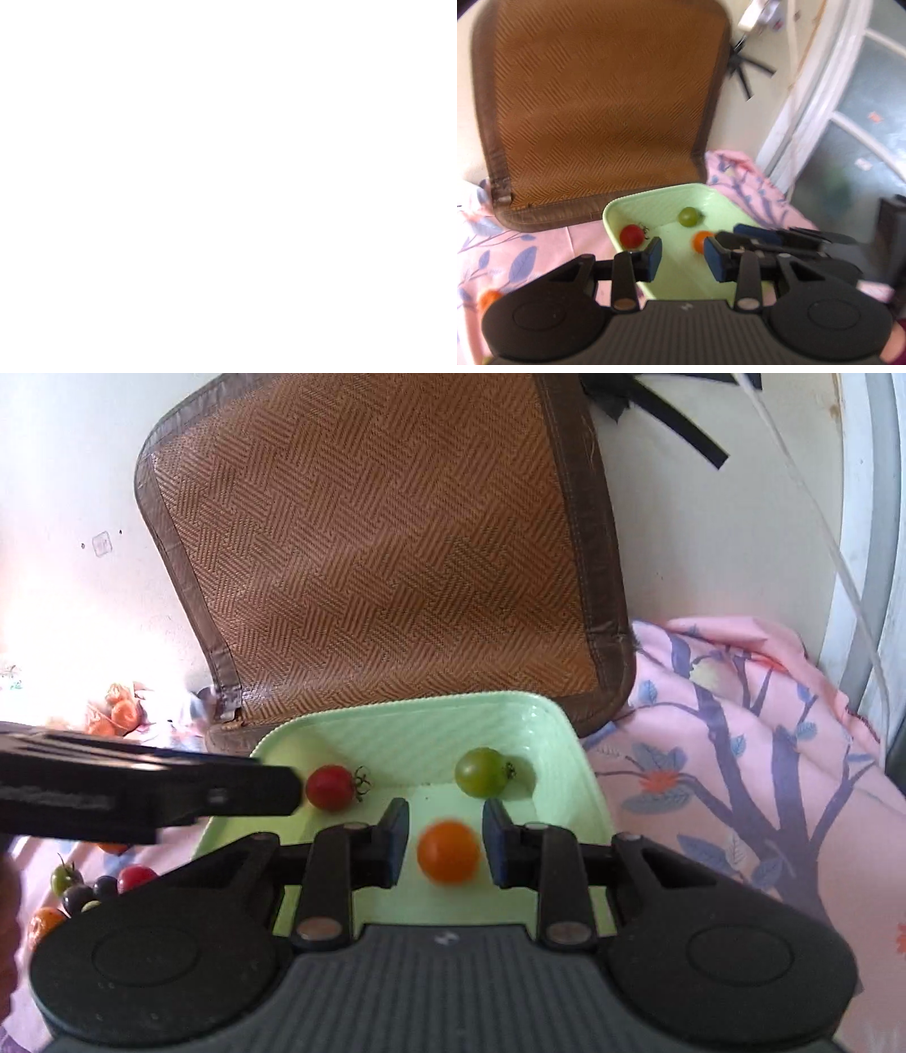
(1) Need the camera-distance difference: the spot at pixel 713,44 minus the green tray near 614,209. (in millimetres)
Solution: 47
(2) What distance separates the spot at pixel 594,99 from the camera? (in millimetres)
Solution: 234
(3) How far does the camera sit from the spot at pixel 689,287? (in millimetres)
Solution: 221
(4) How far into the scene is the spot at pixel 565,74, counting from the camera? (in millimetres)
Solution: 191
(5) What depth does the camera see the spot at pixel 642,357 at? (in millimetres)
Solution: 39
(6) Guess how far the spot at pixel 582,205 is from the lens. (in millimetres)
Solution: 255
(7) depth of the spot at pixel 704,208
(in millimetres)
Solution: 302
